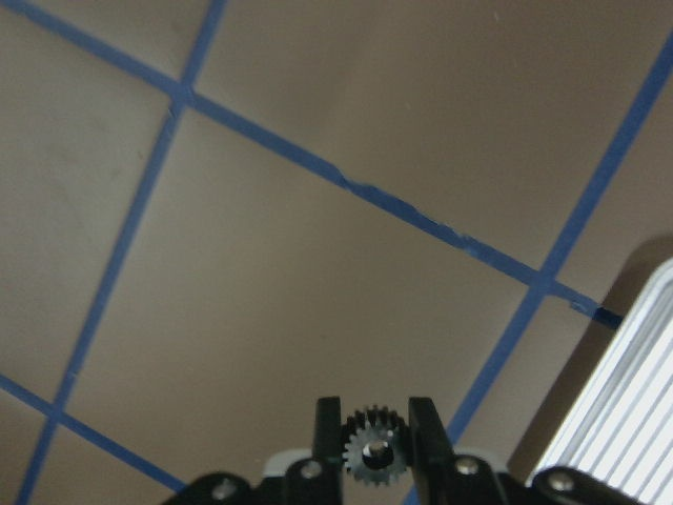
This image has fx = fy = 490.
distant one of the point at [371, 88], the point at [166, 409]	the point at [166, 409]
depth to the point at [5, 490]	36.2 centimeters
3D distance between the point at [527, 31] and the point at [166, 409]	32.1 centimeters
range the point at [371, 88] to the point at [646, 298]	19.2 centimeters
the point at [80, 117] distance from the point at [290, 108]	13.8 centimeters
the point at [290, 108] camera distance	28.9 centimeters
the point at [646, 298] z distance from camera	26.9 centimeters
